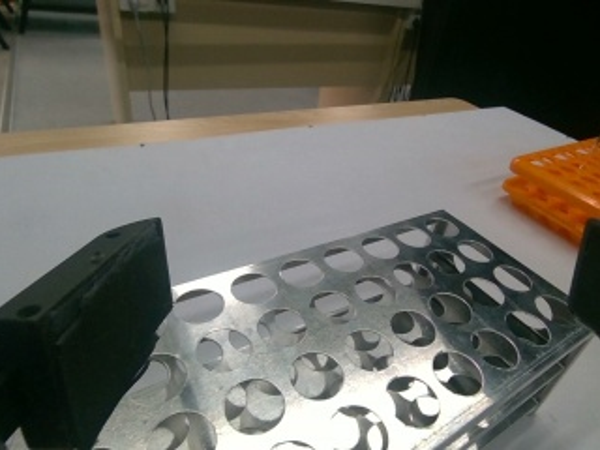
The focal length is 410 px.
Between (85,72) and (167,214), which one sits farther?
(85,72)

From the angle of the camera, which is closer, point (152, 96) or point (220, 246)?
point (220, 246)

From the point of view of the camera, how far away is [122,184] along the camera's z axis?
360mm

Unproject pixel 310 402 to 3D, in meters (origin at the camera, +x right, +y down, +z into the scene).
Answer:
(0.004, 0.058, 0.133)

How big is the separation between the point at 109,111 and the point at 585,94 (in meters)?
2.113

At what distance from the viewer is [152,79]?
1.515 m

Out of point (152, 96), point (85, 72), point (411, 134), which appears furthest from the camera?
point (85, 72)

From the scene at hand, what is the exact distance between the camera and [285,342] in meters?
0.151

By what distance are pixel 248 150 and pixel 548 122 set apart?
1.159 m

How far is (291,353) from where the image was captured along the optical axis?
0.483 feet

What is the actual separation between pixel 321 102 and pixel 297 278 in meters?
2.402

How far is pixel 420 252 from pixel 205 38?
5.057 ft

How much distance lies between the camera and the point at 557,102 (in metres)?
1.169

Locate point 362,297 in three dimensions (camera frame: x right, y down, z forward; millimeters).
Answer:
(27, 31, 174)

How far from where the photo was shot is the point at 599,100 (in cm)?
105.2

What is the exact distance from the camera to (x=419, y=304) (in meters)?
0.173

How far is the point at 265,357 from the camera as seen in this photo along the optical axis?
0.145 metres

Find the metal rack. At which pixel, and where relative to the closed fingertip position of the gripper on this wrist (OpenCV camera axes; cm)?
[379, 282], offset (2.0, 1.9, 7.1)
